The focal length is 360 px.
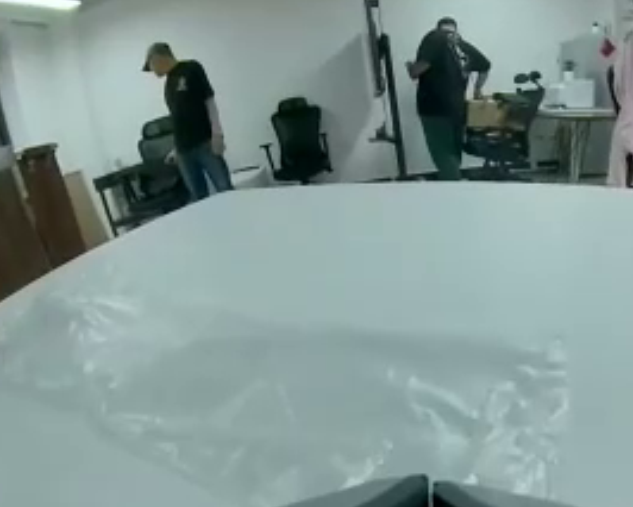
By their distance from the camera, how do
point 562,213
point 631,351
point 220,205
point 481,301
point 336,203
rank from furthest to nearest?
1. point 220,205
2. point 336,203
3. point 562,213
4. point 481,301
5. point 631,351

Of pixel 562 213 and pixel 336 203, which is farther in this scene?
pixel 336 203

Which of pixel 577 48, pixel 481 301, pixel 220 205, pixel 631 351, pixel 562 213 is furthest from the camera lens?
pixel 577 48

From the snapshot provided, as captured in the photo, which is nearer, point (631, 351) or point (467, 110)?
point (631, 351)

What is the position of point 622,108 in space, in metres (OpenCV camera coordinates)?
(1.086, -0.604, 0.997)

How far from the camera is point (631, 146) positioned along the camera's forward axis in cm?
98.9

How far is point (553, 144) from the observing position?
3367 millimetres

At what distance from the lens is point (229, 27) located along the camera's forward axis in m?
3.578

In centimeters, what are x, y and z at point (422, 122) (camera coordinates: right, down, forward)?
(84.1, -112.6, 289.2)

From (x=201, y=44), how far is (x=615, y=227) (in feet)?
14.190

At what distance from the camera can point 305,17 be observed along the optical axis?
11.261ft

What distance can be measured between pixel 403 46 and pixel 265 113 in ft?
5.073

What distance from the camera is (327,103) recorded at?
145.71 inches

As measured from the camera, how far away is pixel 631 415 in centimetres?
9.3

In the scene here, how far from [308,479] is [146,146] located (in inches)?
159.65

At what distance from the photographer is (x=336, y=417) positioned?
0.496 feet

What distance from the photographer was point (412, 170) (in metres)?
3.791

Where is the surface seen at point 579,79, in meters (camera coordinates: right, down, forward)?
(2.323, -1.762, 2.659)

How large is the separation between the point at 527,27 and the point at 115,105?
4489mm

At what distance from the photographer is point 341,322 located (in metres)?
0.225

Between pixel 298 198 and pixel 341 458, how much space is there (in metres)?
0.487

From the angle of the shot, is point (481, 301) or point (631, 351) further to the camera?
point (481, 301)

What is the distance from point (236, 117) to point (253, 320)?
399.8 cm
